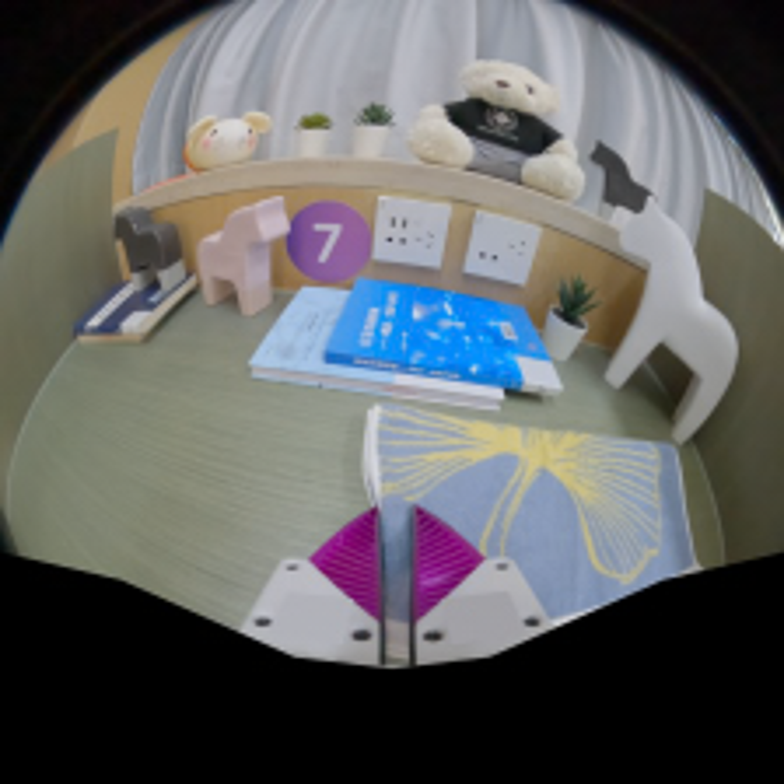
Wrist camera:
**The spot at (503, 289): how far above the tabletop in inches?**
2.0 inches

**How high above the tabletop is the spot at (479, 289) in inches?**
1.7 inches

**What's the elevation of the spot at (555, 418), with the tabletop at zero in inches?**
0.0 inches

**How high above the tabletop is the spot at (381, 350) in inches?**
1.1 inches

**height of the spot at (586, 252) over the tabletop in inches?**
5.5 inches

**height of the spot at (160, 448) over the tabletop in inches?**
0.0 inches

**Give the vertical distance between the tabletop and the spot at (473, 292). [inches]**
1.4 inches

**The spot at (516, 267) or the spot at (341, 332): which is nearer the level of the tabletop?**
The spot at (341, 332)

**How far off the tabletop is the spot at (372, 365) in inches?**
0.9 inches

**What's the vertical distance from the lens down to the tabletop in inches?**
8.0 inches

